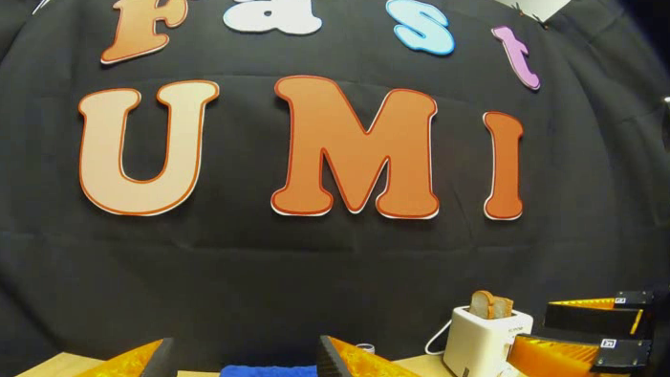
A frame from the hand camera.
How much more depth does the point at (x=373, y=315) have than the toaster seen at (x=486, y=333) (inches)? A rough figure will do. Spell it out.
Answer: Six inches.
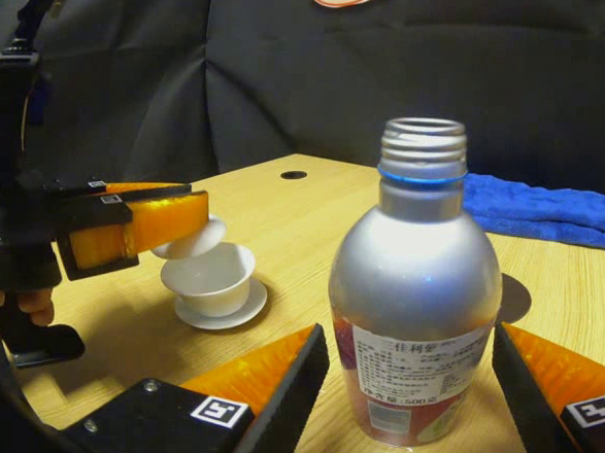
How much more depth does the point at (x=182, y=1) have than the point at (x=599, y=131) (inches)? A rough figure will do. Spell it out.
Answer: Sixteen inches.
